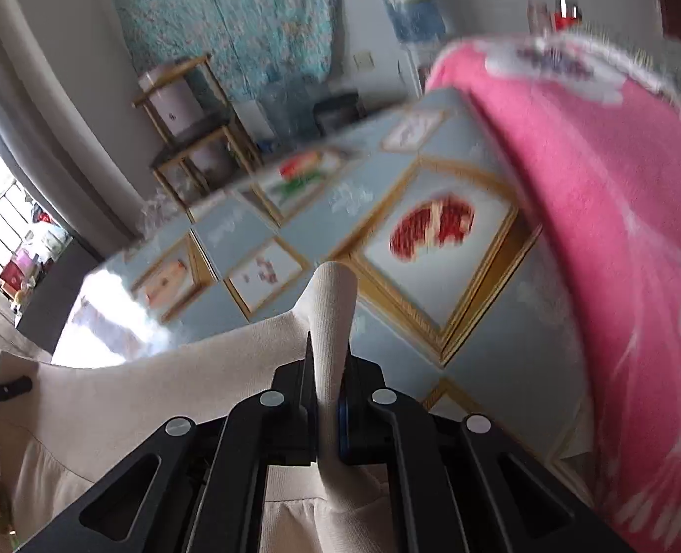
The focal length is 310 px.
So how far away from us is the spot at 204,185 in this picture? (Unit: centimetres) No need to be exact. Say it as you would aloud.
=> one hundred fifty-two centimetres
So how far away from us is the spot at 253,187 in this picture? (Unit: centimetres) No need to be exact. Say it as you would aloud.
=> thirty-seven centimetres
So how far away from us is the spot at 233,12 in this picture? (Unit: centimetres) No need to be exact. Say it as you would aloud.
=> one hundred seven centimetres
